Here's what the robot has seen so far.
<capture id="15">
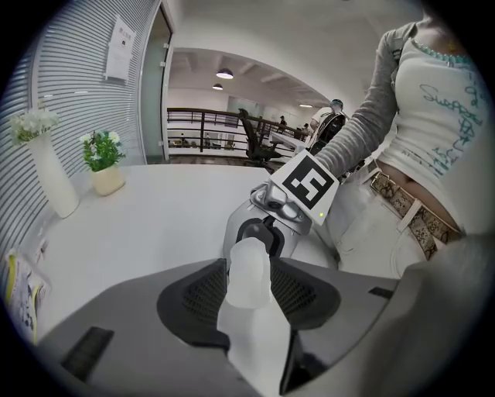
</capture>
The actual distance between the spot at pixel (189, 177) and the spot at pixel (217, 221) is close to 0.22 m.
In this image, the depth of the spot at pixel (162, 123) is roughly 1.57 m.
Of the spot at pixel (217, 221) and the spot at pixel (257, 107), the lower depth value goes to the spot at pixel (217, 221).
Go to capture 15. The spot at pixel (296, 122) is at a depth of 4.55 m.
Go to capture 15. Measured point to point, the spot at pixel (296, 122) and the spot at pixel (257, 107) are 1.90 m apart.
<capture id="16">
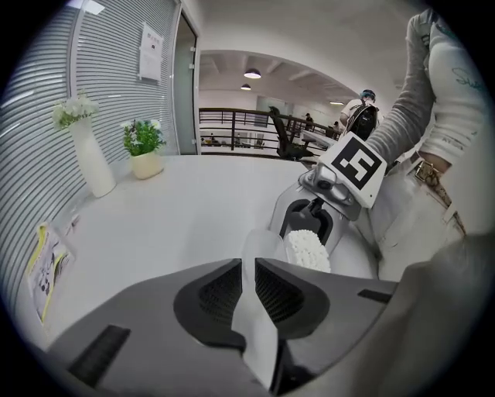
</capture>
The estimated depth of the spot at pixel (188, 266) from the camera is 0.15 m.
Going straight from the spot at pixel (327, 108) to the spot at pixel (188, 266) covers 6.41 m.
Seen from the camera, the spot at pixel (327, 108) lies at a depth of 3.73 m.
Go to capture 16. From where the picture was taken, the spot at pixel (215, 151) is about 2.49 m away.
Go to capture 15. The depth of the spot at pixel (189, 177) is 0.38 m.
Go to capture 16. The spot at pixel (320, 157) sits 0.14 m from the camera.
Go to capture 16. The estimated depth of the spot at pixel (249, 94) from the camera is 3.87 m.
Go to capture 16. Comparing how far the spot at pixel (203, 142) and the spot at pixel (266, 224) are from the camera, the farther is the spot at pixel (203, 142).
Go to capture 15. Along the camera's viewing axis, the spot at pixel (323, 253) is 0.24 m out.
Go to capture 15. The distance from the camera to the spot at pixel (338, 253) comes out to 0.23 m.
